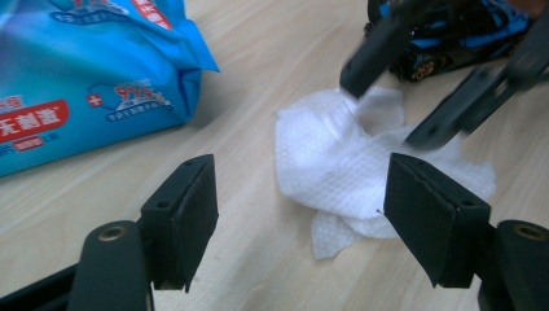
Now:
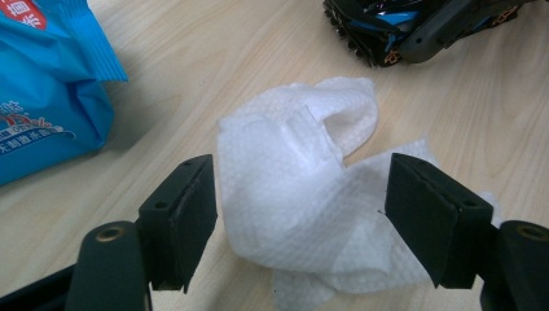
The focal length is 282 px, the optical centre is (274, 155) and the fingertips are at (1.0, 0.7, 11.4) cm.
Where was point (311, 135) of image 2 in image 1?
[347, 124]
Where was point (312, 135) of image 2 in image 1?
[348, 124]
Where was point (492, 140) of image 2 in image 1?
[501, 147]
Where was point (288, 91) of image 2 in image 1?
[332, 94]
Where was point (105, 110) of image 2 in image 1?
[197, 93]
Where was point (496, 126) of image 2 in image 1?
[505, 137]
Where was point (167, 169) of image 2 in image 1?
[235, 144]
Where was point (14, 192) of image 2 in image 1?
[123, 149]
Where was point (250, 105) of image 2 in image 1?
[302, 102]
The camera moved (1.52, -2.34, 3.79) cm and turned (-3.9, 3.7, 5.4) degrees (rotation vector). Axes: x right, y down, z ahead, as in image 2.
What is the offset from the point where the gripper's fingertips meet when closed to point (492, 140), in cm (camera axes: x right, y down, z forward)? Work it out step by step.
Same point in image 1: (501, 147)
Lens distortion: small
Without the rotation = (501, 147) rotated by (3.9, -3.7, -5.4) degrees = (471, 109)
Parallax in y = 109 - 140 = -31 px
Pixels from centre = 109 - 155 = -46 px
Depth = (focal length * move down - pixels from centre * move ahead) / parallax = (282 * (-2.34) - (-46) * 3.79) / (-31) = (-659.88 - (-174.34)) / (-31) = -485.54 / (-31) = 15.7 cm
Right of the camera ~ 12.3 cm
Down from the camera ~ -0.9 cm
From the fingertips = (right, down, depth) - fingertips = (12.3, -0.9, 15.7) - (1.0, 0.7, 11.4) = (11.3, -1.6, 4.3) cm
Between the fingers? no
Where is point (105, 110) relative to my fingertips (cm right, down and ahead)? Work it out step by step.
Same point in image 1: (197, 93)
Lens distortion: small
Without the rotation = (197, 93) rotated by (3.9, -3.7, -5.4) degrees = (169, 80)
Parallax in x = 169 - 105 = 64 px
Pixels from centre = 169 - 274 = -105 px
Depth = (focal length * move right - pixels from centre * move ahead) / parallax = (282 * 1.52 - (-105) * 3.79) / 64 = (428.64 - (-397.95)) / 64 = 826.59 / 64 = 12.9 cm
Right of the camera = (x - centre x) * depth / focal length = (105 - 274) * 12.9 / 282 = -7.7 cm
Down from the camera = (y - centre y) * depth / focal length = (110 - 155) * 12.9 / 282 = -2.1 cm
From the fingertips = (right, down, depth) - fingertips = (-7.7, -2.1, 12.9) - (1.0, 0.7, 11.4) = (-8.7, -2.8, 1.5) cm
Between the fingers? no
